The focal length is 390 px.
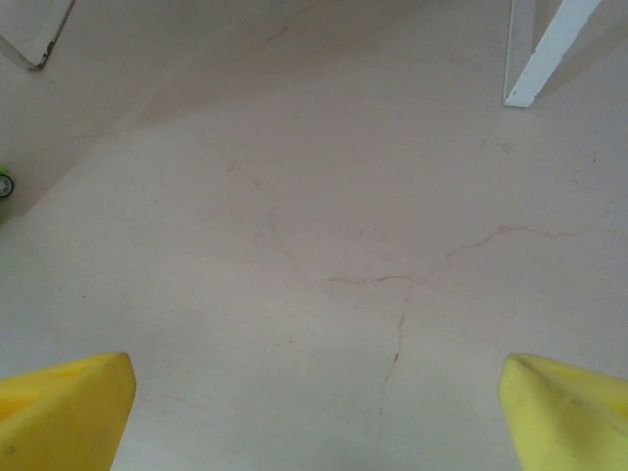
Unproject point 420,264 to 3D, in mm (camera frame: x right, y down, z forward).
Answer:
(49, 13, 175)

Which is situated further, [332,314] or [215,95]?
[215,95]

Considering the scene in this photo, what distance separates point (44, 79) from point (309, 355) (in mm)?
229

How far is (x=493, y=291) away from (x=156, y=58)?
0.224 metres

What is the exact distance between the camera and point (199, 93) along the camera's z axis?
0.217 metres

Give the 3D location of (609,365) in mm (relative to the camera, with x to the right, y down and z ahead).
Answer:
(120, 52, 154)

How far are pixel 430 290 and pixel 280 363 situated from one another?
7.4cm

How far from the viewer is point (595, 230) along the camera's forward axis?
6.70 inches

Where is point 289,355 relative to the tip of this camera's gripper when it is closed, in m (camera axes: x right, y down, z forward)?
(-0.011, 0.019, 0.075)

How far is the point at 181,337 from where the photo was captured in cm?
17.7

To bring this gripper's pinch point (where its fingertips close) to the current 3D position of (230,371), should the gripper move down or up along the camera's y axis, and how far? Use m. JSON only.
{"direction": "down", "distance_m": 0.027}

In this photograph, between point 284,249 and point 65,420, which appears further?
point 284,249

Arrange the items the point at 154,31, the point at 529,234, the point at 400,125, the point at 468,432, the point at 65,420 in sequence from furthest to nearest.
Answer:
1. the point at 154,31
2. the point at 400,125
3. the point at 529,234
4. the point at 468,432
5. the point at 65,420

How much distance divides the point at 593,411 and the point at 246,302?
13.8 centimetres

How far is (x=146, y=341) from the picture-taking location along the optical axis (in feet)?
0.586

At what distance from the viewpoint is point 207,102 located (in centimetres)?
21.5

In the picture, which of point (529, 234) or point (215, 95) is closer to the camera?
point (529, 234)

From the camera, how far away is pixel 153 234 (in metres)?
0.194

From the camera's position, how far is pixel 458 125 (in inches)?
7.59

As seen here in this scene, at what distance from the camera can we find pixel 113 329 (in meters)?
0.182

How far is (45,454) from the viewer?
65mm

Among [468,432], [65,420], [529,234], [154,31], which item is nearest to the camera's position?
[65,420]

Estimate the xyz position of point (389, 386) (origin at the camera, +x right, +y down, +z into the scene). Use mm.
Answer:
(32, 63, 161)

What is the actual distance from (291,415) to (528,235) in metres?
0.131

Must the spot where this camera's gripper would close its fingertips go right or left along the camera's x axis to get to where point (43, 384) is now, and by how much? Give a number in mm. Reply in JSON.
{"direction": "left", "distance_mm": 53}

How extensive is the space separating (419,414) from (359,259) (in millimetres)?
69

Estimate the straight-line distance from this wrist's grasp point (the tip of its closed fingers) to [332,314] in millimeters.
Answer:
79
